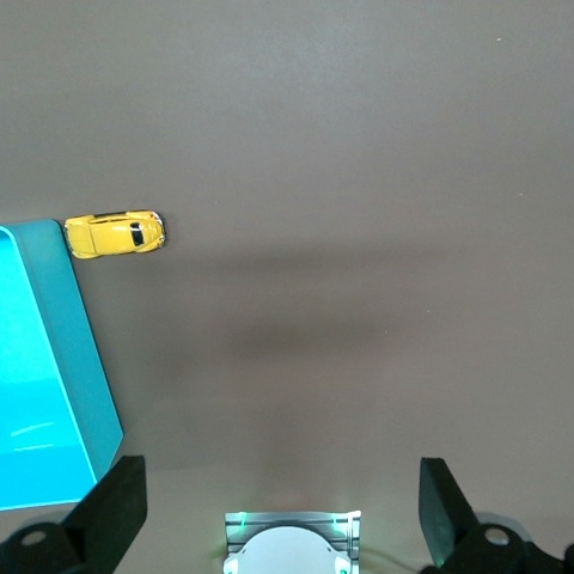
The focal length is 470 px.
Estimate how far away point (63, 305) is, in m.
0.51
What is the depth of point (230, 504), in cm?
66.4
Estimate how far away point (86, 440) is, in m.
0.51
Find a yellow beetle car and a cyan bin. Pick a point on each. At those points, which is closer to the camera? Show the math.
Yellow beetle car: at (132, 232), depth: about 51.0 cm
Cyan bin: at (25, 431), depth: about 61.5 cm
Depths: 51.0 < 61.5
Answer: yellow beetle car
